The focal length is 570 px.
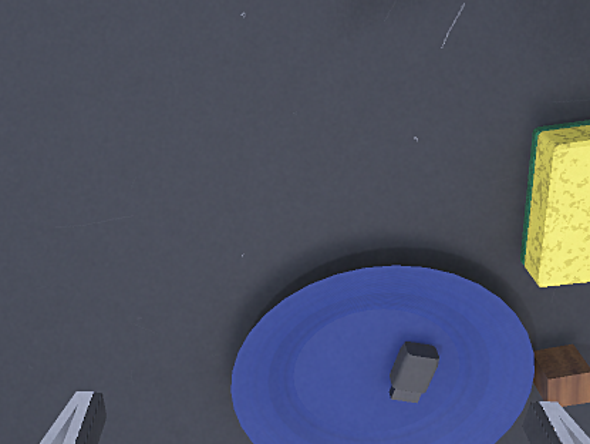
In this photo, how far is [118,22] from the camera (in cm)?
28.2

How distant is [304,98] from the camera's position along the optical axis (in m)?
0.306

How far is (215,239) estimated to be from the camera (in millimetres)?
343

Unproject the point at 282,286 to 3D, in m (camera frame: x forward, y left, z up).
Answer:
(0.361, 0.009, -0.041)

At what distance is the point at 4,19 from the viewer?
27.8 cm

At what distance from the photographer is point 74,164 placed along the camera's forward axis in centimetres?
31.6

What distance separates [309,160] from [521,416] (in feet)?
0.844

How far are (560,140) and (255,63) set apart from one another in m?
0.159

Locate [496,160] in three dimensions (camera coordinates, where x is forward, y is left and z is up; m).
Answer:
(0.327, -0.111, 0.034)

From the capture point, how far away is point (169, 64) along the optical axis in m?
0.293

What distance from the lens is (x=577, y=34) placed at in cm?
29.8

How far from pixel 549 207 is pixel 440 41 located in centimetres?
10.3

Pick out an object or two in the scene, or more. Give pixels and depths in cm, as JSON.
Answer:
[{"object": "block", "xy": [563, 376], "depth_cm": 37.0}, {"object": "plate", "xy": [347, 360], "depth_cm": 38.7}, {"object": "plug", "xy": [413, 372], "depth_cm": 37.3}]

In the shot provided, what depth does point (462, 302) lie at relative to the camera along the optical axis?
0.355 meters
